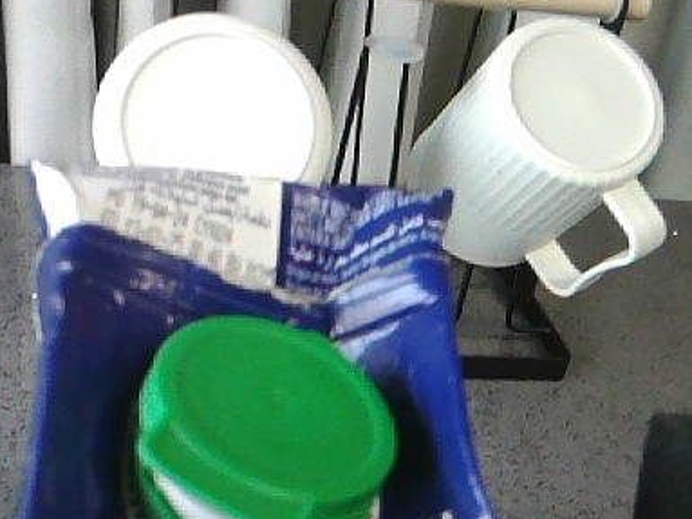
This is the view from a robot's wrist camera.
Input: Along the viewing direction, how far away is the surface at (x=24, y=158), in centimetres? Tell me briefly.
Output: The surface at (x=24, y=158) sits 56 cm from the camera.
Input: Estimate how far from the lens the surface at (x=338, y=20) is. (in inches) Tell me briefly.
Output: Relative to the camera, the surface at (x=338, y=20) sits at a depth of 21 in.
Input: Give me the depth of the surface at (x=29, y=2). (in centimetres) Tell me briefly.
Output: The surface at (x=29, y=2) is at a depth of 51 cm.
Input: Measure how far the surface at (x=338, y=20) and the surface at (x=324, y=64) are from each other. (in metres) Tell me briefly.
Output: The straight-line distance between the surface at (x=338, y=20) and the surface at (x=324, y=64) is 0.03 m.
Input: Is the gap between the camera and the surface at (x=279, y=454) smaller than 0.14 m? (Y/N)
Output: Y
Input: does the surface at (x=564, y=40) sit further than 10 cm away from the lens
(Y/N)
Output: Y
